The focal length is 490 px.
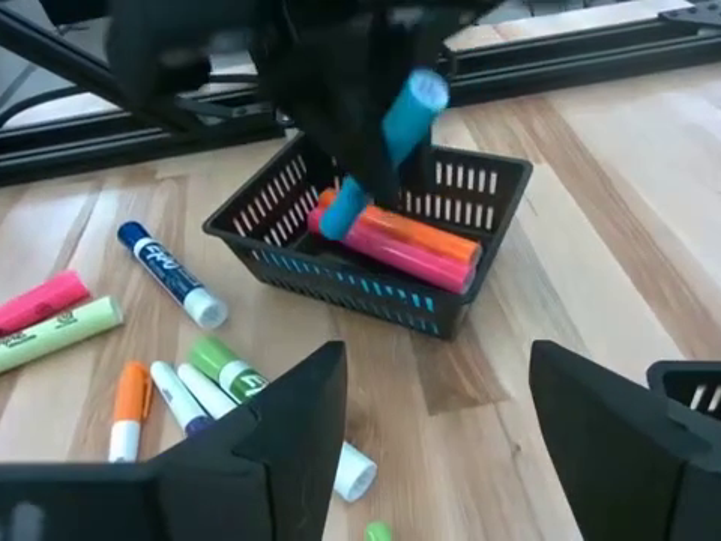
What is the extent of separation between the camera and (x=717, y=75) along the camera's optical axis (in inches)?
16.11

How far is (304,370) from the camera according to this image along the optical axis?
9.0 cm

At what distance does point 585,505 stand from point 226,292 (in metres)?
0.260

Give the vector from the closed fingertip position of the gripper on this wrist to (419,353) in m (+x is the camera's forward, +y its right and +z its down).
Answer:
(0.147, 0.014, 0.025)

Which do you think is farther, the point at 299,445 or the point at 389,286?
the point at 389,286

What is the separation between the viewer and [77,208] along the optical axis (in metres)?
0.398

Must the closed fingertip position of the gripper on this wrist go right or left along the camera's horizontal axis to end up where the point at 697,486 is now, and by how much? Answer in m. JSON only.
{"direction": "right", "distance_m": 0.021}

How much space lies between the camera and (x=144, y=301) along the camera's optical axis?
0.313 m

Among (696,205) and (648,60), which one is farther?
(648,60)

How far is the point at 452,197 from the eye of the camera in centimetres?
30.7

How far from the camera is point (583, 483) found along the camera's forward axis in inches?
3.16

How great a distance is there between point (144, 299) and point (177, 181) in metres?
0.131

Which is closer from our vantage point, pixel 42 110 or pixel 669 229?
pixel 669 229

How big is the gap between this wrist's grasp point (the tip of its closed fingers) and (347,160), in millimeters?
129

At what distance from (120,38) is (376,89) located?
106 mm

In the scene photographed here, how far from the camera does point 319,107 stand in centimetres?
21.0

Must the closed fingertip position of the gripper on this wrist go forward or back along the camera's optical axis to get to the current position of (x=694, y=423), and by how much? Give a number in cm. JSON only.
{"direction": "back", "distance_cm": 4.4}

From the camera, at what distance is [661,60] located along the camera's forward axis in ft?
1.393

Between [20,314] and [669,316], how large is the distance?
1.215 feet

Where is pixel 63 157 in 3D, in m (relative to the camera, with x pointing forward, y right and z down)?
(0.426, -0.250, -0.096)

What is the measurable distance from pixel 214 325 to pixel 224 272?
0.047 m

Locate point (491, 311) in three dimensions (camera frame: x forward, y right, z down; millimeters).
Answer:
(267, 73, 23)

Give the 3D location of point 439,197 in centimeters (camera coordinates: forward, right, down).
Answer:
(31.2, 5.1, -4.7)

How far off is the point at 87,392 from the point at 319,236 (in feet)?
0.524

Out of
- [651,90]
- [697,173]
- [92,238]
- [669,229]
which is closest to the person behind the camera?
[669,229]

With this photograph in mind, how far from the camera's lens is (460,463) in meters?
0.212

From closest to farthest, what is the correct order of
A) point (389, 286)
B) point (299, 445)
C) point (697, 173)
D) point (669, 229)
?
point (299, 445) → point (389, 286) → point (669, 229) → point (697, 173)
